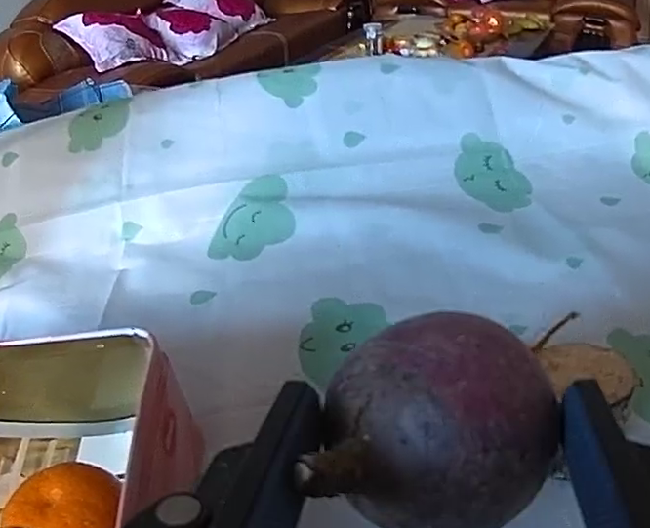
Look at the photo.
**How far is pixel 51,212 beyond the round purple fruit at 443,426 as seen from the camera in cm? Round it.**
~25 centimeters

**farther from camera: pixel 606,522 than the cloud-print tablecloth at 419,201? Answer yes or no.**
no

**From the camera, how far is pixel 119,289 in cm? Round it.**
~30 centimeters

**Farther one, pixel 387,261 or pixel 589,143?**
pixel 589,143

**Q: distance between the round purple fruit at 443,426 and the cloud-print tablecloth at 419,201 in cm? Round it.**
~24 centimeters

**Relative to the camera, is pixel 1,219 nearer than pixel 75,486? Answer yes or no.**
no

